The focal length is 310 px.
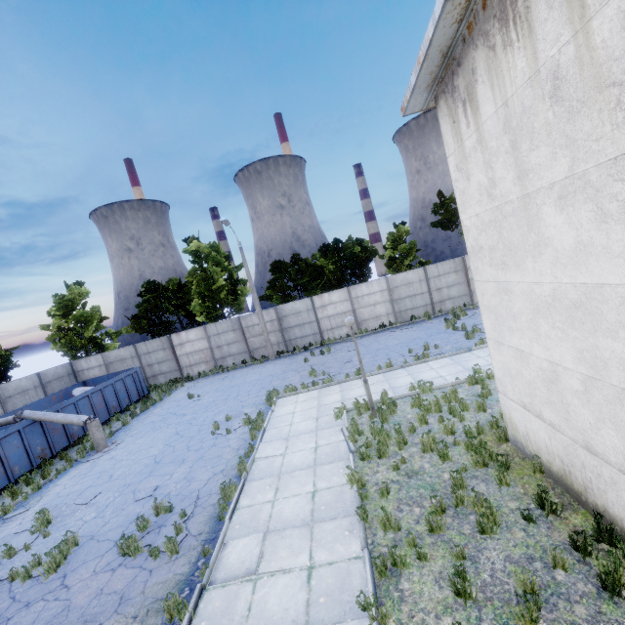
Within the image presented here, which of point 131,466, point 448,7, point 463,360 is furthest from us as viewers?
point 463,360

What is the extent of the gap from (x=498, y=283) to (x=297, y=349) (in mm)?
18238

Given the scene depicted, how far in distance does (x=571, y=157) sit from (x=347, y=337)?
20394 millimetres

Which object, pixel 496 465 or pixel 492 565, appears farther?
pixel 496 465

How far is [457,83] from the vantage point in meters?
5.68

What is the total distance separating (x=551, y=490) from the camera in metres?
5.81

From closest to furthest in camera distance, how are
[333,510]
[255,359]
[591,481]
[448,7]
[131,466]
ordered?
[448,7] → [591,481] → [333,510] → [131,466] → [255,359]

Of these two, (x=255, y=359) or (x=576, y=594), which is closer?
(x=576, y=594)

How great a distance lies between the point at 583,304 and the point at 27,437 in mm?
19521

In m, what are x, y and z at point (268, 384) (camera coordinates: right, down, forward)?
(-2.48, 4.01, 17.45)

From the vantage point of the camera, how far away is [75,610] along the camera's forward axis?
6012 mm

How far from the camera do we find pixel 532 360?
5.63 metres

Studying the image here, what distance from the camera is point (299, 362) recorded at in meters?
20.3

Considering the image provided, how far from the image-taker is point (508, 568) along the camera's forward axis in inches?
184

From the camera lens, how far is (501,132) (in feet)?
16.0

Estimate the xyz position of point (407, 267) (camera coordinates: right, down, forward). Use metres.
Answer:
(8.97, -4.28, 29.44)

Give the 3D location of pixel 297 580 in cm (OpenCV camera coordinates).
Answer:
(-26, 463, 540)

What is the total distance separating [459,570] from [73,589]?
7697mm

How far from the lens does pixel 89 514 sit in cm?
924

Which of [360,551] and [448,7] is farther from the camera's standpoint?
[360,551]

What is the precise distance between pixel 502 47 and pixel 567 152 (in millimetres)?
1929

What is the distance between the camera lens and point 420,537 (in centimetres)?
558

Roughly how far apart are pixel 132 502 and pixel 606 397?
11469 mm
